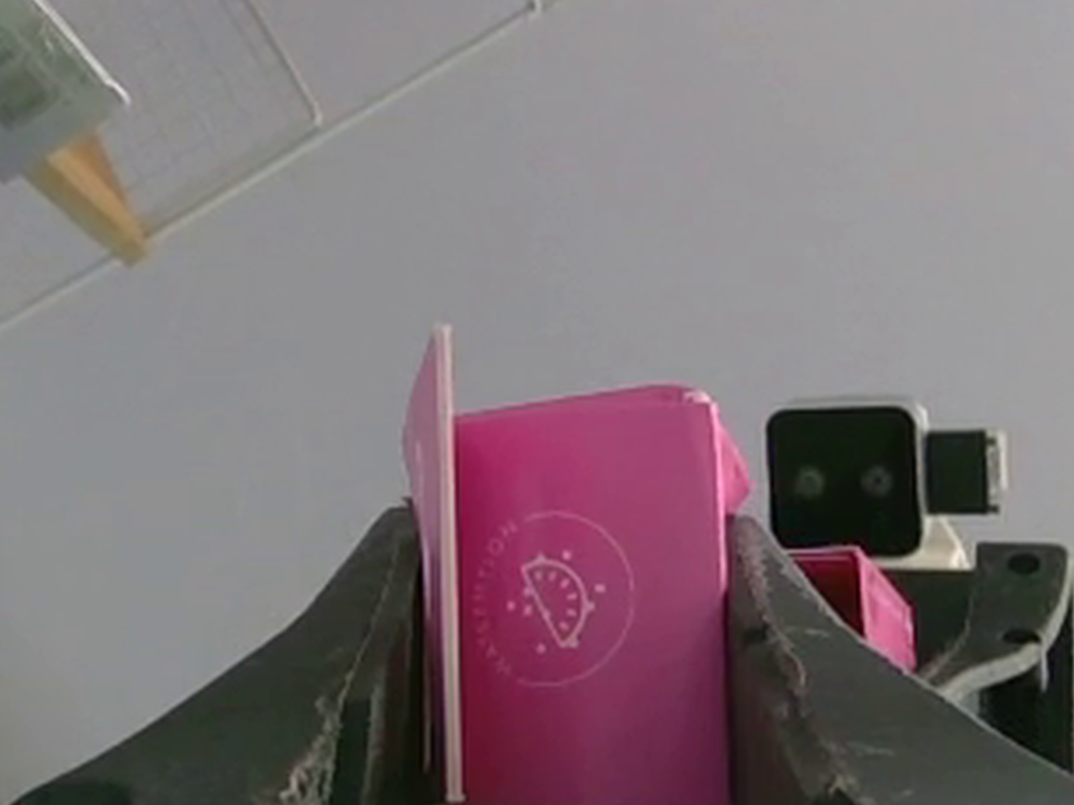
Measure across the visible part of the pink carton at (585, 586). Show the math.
Actual size ~ 2.6 cm
Opposite edges: (427, 578), (724, 594)
Size in pixels = sqrt((724 - 427)**2 + (594 - 578)**2) = 297 px
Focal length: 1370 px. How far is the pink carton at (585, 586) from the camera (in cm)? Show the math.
Distance = focal length * actual size / size in pixels = 1370 * 2.6 / 297 = 12.0 cm
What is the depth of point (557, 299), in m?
0.68
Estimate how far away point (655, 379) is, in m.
0.69
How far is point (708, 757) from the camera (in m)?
0.12
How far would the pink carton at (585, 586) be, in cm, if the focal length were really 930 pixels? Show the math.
Distance = focal length * actual size / size in pixels = 930 * 2.6 / 297 = 8.1 cm
